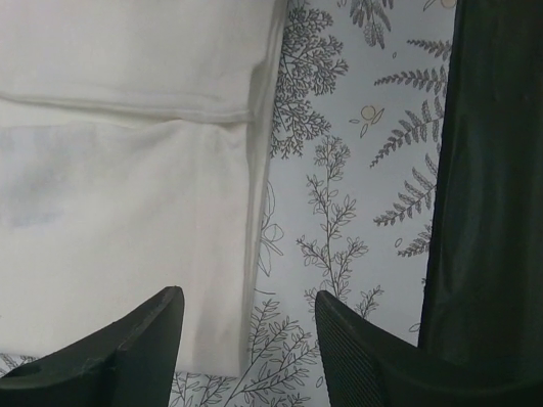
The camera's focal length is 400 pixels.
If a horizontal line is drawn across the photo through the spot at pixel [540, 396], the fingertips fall above it.
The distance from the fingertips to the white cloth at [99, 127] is 12.6 cm.
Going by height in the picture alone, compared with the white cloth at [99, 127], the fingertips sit lower.
